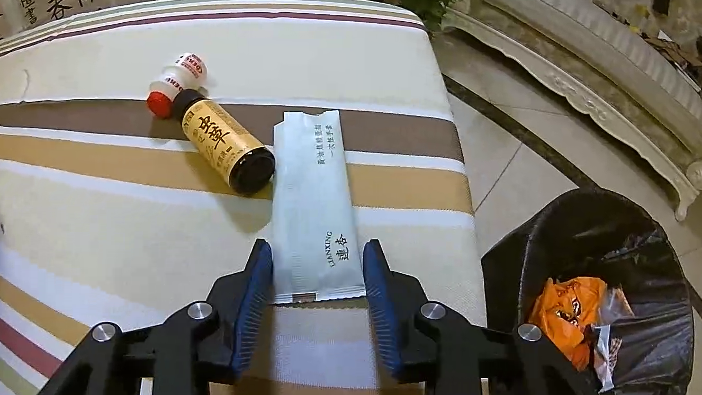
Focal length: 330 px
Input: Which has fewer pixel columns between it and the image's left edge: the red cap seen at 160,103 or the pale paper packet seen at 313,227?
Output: The red cap
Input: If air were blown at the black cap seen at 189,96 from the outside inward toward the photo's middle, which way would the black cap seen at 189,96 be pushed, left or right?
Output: Right
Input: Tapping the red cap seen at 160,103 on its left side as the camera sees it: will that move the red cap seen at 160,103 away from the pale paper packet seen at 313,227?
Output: No
